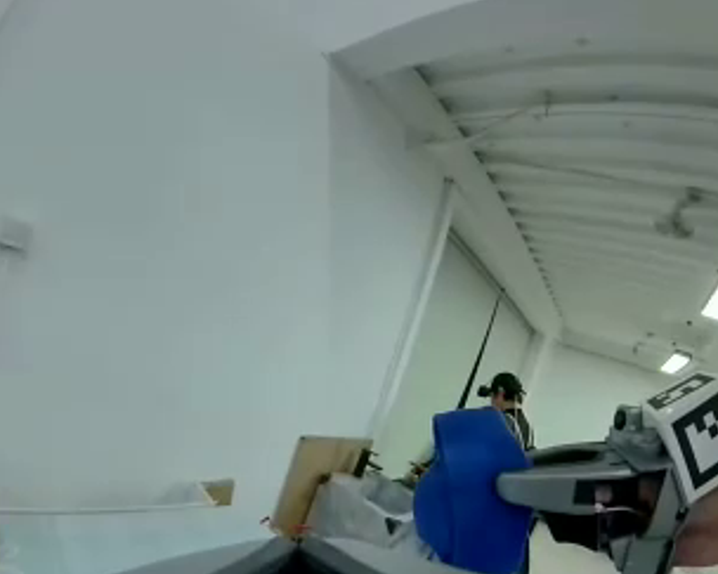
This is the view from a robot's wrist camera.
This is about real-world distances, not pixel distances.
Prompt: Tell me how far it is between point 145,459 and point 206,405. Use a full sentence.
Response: The direct distance between point 145,459 and point 206,405 works out to 31 centimeters.

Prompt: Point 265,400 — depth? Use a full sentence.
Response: The camera depth at point 265,400 is 142 centimeters.

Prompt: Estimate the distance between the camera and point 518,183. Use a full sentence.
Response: From the lens, point 518,183 is about 249 centimeters away.

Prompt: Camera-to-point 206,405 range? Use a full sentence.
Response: The depth of point 206,405 is 120 centimeters.

